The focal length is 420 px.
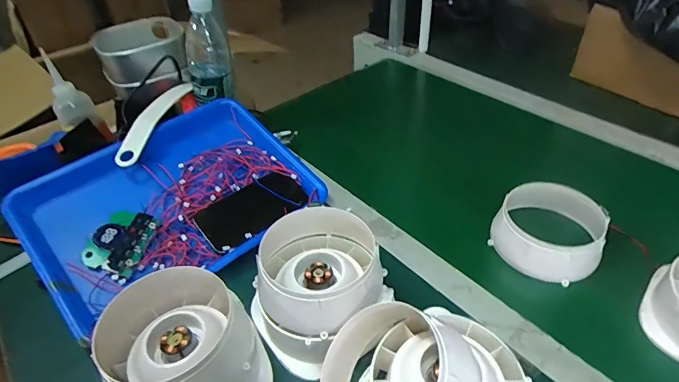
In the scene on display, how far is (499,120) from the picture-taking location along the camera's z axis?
100.8 cm

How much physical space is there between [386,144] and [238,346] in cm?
74.1

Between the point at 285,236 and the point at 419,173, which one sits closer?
the point at 285,236

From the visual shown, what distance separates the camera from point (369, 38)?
104.2cm

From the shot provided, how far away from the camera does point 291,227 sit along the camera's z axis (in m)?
0.46

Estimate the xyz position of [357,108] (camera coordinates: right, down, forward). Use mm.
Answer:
(41, -191, 977)

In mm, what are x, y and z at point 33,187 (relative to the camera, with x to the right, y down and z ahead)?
(-381, -4, 524)

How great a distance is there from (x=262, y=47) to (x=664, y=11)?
0.89m

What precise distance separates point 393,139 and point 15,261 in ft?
2.52

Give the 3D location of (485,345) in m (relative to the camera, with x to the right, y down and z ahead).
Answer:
(0.134, 0.142, 0.385)

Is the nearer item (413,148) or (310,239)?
(310,239)

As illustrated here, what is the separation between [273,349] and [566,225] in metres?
0.40

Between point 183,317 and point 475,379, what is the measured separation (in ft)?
0.85

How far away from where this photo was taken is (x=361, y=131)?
3.290 ft

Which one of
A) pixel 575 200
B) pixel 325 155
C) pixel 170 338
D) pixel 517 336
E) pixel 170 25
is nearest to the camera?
pixel 170 338

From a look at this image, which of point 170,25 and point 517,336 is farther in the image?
point 170,25

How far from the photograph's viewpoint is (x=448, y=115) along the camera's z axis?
1021mm

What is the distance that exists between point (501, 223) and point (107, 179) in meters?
0.52

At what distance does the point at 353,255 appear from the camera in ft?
1.55

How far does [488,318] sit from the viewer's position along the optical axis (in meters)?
0.45

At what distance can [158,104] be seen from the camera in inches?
25.18

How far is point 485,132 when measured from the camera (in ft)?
3.33

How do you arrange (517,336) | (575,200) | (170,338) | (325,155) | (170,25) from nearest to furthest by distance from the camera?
(170,338)
(517,336)
(575,200)
(170,25)
(325,155)
